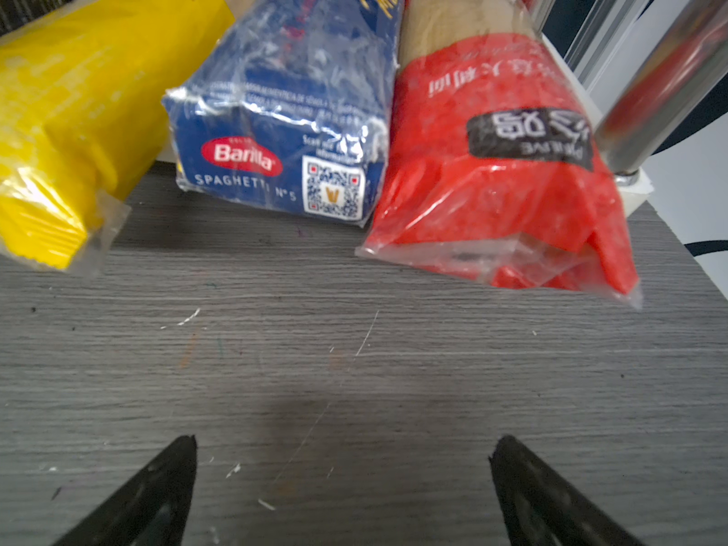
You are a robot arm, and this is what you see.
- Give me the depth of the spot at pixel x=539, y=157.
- Around 3.2 in.
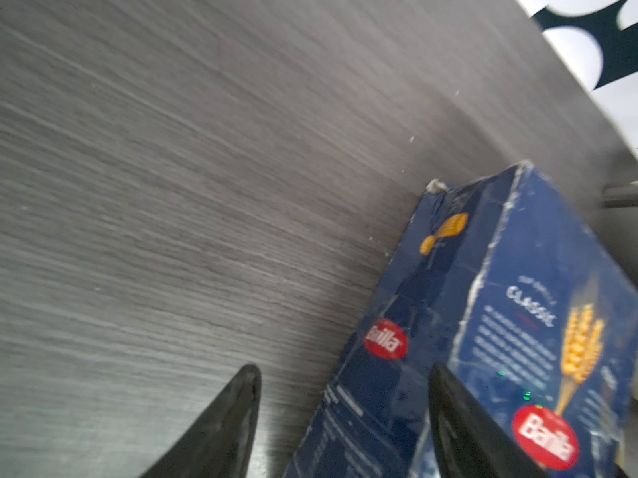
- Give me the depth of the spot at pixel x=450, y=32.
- Around 7.1 in.
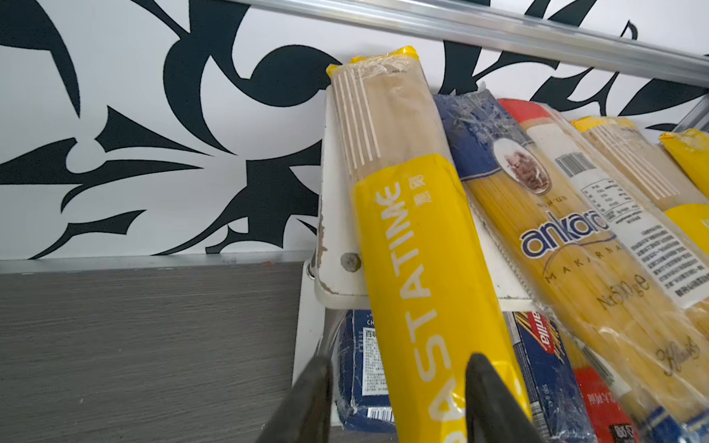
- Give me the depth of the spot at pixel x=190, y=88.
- Around 15.3 in.
